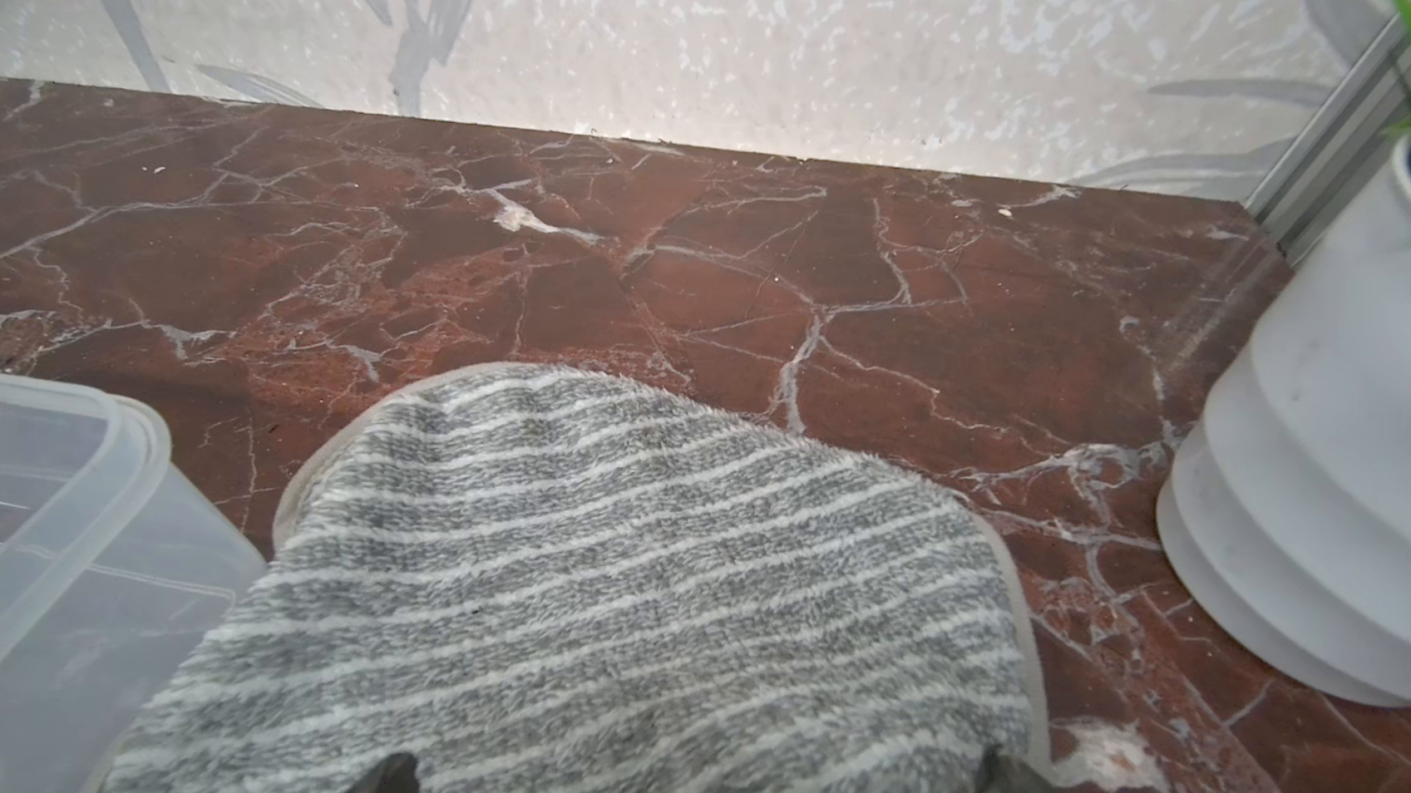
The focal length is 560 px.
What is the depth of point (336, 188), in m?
0.335
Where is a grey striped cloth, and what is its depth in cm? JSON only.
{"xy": [672, 624], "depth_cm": 17.1}
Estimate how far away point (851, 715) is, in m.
0.136
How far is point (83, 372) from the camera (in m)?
0.243
